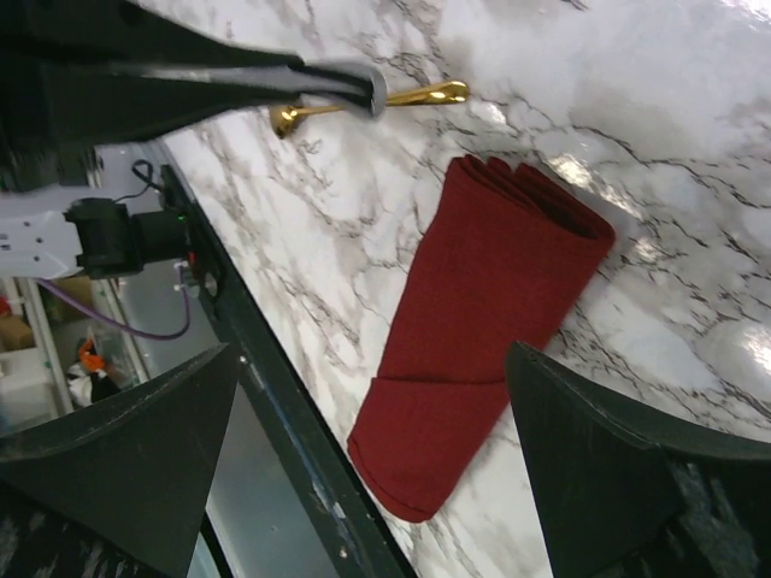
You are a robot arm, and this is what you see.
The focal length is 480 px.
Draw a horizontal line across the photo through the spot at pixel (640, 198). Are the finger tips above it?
no
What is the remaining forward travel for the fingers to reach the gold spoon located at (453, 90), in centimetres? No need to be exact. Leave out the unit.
16
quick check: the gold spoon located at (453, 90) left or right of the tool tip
right
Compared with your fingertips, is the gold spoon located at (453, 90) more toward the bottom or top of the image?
top
